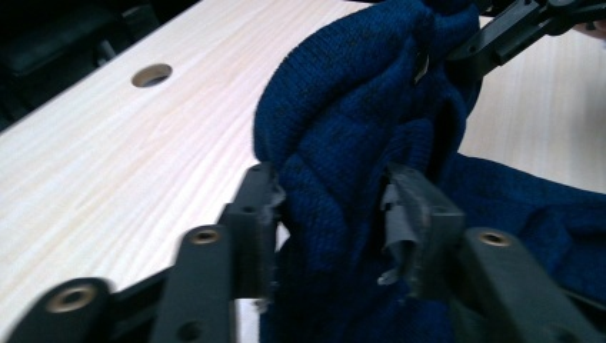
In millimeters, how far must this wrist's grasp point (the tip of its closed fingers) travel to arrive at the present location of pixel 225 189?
158

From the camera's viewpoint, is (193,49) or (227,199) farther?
(193,49)

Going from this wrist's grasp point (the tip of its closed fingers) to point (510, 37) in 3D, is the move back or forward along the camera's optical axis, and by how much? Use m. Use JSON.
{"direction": "forward", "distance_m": 0.022}

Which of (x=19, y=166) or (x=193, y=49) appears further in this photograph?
(x=193, y=49)

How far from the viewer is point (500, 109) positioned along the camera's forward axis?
11.08 inches

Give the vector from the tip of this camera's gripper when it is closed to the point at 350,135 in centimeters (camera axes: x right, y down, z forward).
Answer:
(0.5, -1.8, -2.0)

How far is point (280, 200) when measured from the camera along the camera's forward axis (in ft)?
0.300

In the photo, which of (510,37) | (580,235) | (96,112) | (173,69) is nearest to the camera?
(510,37)

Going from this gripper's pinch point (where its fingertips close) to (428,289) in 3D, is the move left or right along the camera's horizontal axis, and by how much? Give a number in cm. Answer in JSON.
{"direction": "right", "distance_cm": 2.2}

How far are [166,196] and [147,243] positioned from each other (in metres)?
0.042

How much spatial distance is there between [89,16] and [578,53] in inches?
50.61

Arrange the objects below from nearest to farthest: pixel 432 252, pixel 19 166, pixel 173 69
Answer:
pixel 432 252, pixel 19 166, pixel 173 69

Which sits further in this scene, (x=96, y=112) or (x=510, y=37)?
(x=96, y=112)

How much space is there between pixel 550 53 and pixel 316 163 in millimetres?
370

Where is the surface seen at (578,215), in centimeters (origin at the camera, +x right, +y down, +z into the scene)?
(17.3, 2.7, 19.4)

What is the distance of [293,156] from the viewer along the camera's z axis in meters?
0.098

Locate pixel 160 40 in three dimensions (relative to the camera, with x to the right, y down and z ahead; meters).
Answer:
(-0.201, -0.185, 0.435)

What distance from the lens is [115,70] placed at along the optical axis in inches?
15.59

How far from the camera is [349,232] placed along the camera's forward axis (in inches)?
3.82

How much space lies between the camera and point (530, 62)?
32.2 cm

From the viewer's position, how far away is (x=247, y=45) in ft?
1.310

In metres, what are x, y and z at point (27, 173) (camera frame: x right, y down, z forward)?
(-0.260, 0.002, 0.290)

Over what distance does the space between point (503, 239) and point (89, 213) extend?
0.943ft

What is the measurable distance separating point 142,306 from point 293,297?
1.84 inches

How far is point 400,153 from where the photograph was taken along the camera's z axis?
119 mm

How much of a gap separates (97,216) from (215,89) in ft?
0.569

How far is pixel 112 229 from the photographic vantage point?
24.0 centimetres
